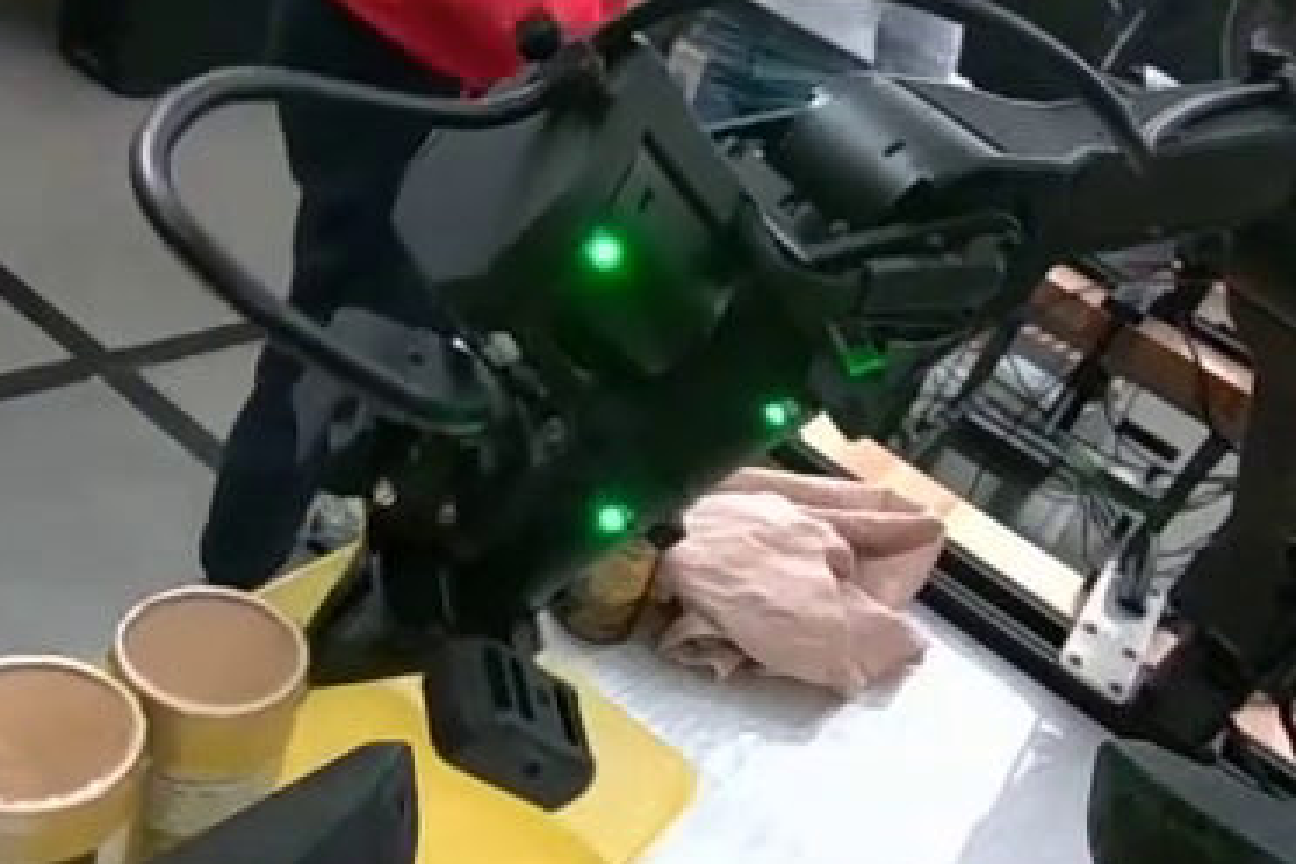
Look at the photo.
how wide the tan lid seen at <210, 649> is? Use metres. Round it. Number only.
0.06
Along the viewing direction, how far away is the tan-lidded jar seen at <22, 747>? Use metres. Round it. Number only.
0.31
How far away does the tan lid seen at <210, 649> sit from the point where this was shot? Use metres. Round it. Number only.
0.36
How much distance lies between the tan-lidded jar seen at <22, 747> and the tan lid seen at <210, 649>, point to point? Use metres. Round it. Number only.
0.07
